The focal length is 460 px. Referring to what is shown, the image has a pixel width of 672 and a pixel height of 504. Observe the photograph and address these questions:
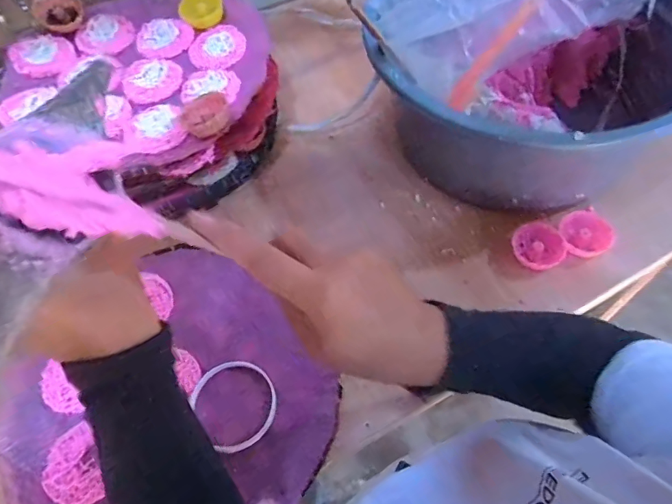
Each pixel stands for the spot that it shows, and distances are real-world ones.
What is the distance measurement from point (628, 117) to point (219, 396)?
0.667m

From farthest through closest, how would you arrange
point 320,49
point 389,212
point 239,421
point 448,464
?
point 320,49 → point 389,212 → point 239,421 → point 448,464

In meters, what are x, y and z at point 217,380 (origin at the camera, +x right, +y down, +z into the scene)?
(-0.125, 0.136, 0.497)

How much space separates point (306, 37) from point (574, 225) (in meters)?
0.537

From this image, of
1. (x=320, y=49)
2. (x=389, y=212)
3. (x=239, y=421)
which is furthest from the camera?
(x=320, y=49)

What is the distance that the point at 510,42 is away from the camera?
1.931 ft

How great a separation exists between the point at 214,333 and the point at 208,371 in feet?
0.148

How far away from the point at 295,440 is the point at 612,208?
0.475 metres

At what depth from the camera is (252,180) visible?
0.651 meters

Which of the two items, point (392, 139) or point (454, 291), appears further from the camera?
point (392, 139)

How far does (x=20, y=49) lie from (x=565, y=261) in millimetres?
762

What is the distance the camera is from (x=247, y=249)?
24.8cm

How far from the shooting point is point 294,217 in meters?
0.610

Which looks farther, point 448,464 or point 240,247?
point 448,464

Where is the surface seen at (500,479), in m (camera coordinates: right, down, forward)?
(0.109, 0.151, 0.298)

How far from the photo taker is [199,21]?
2.180ft

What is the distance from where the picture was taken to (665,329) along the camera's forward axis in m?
1.429

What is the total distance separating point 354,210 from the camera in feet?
1.980

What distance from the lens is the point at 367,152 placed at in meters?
0.665

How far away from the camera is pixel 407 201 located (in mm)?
617

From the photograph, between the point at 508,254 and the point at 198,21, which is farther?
the point at 198,21

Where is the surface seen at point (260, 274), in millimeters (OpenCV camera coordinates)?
(-40, 12, 248)

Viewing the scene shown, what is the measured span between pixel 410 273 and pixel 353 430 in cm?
19.7
